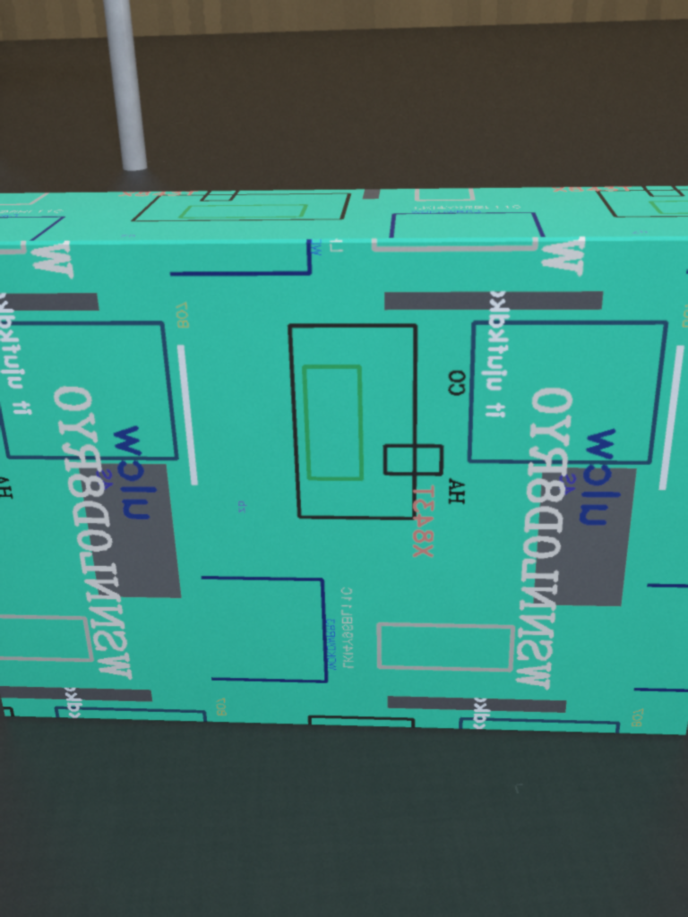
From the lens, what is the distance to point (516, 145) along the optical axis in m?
1.27

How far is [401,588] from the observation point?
301mm

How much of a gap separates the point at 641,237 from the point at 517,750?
0.16 m

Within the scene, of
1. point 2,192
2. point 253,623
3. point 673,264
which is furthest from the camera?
point 2,192

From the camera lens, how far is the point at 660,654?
30.5 centimetres

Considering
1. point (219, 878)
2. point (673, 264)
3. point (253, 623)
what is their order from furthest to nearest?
point (253, 623) > point (219, 878) > point (673, 264)

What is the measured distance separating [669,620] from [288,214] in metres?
0.16

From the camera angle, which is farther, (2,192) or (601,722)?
(2,192)

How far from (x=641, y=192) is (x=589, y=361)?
0.211 ft

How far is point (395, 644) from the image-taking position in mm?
310

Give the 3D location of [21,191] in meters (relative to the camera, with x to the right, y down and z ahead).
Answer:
(-0.346, -0.286, 1.097)

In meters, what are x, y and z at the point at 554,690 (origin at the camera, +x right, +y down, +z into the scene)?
(0.064, 0.071, 0.313)

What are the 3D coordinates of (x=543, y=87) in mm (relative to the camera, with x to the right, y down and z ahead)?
(349, -650, 1794)

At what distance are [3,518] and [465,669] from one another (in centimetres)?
14.5

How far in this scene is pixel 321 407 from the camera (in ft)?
0.91

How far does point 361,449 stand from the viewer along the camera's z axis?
28.2 cm

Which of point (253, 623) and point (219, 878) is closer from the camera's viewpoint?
point (219, 878)

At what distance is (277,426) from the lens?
280 millimetres

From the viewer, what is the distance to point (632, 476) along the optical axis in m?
0.28

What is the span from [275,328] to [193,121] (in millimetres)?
1362

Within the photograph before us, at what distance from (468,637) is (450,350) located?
9.1 cm

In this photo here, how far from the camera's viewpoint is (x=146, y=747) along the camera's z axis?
320mm

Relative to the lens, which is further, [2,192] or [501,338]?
[2,192]
